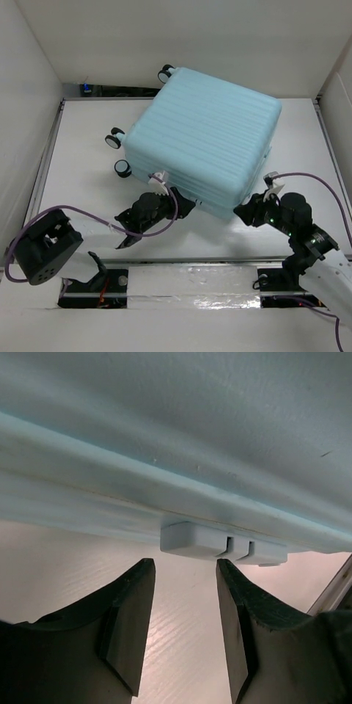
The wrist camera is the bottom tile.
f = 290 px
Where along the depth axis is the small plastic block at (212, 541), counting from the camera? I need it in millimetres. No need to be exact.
Roughly 135 mm from the viewpoint.
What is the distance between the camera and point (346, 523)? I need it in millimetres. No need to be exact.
I'd say 127 mm.
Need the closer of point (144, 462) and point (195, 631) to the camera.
Point (144, 462) is the nearer one.
